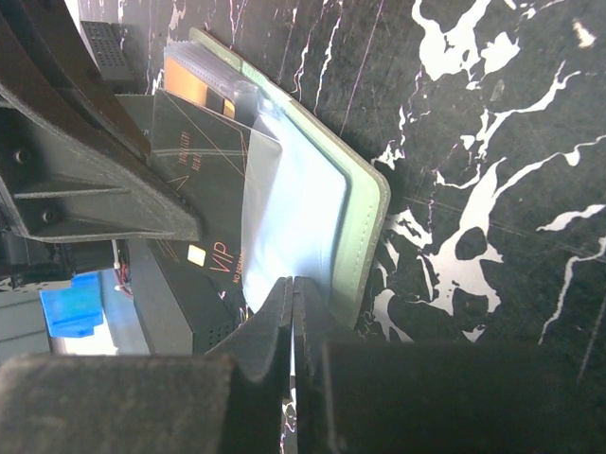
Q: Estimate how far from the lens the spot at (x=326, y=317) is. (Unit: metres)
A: 0.105 metres.
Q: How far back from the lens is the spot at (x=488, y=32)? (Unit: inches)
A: 3.3 inches.
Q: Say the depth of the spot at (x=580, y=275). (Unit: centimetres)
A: 7.7 centimetres.
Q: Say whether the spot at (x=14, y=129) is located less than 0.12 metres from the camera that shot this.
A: No.
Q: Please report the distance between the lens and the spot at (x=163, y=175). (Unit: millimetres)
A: 172 millimetres.
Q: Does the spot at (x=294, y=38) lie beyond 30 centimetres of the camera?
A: No.
